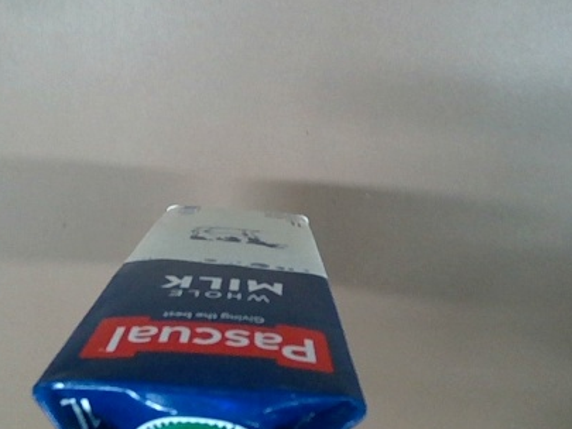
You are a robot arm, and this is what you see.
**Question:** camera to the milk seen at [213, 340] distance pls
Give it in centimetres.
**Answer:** Approx. 12.0 centimetres

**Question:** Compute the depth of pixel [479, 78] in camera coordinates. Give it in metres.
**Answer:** Approx. 0.406 metres

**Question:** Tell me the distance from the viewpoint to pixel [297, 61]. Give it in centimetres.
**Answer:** Approx. 39.8 centimetres

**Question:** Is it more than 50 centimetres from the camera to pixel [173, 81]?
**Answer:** No

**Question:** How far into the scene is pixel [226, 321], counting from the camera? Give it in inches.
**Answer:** Approx. 5.1 inches

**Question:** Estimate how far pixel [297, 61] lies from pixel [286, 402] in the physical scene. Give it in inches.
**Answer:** Approx. 12.9 inches

